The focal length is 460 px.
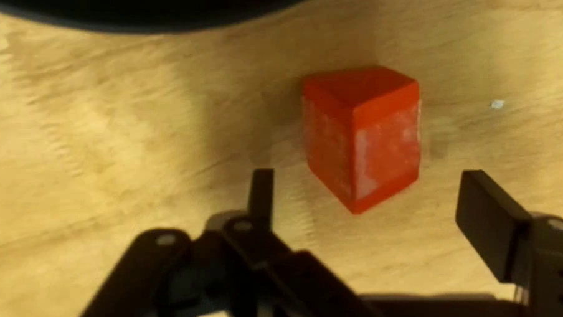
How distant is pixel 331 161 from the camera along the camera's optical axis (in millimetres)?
159

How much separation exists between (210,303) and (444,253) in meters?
0.143

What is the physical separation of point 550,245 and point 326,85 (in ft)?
0.277

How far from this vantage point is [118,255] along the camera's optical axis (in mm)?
203

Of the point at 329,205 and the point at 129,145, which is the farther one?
the point at 329,205

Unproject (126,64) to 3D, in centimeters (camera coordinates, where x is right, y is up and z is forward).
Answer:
(-5.5, 3.3, 16.3)

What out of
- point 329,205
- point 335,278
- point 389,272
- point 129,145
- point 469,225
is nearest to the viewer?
point 335,278

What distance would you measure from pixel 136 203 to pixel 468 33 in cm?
14.7

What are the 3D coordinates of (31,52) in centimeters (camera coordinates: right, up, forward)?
(-8.6, 3.7, 15.9)

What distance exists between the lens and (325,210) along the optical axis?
0.202m

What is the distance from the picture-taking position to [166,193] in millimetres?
190

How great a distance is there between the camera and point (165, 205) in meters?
0.193

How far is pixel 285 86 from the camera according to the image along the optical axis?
0.566 ft

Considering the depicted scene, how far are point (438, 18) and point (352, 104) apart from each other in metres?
0.055

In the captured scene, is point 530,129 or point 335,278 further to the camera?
point 530,129

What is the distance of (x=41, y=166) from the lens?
180mm

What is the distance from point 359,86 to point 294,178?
5.5 centimetres

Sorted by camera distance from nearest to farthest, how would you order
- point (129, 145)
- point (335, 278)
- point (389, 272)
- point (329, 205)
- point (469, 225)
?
point (335, 278)
point (469, 225)
point (129, 145)
point (329, 205)
point (389, 272)

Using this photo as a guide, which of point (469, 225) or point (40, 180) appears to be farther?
point (40, 180)

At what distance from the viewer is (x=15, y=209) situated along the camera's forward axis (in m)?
0.188

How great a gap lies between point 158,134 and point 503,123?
140mm

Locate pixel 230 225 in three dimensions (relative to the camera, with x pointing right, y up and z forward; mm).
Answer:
(-13, -18, 120)

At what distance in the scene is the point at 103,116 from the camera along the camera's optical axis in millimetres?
172
